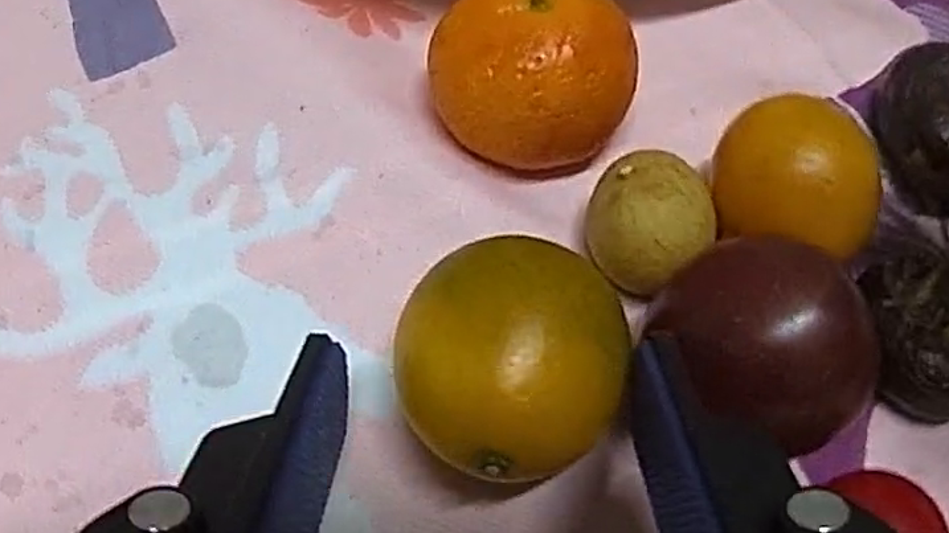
In the image, which direction should the dark plum near (768, 337) be nudged to increase its distance from the large orange near (532, 69), right or left?
right
Which sideways nudge to the dark plum near (768, 337) is the risky one with the yellow-green orange near (514, 356) nearby, left or right from the camera's view?
left
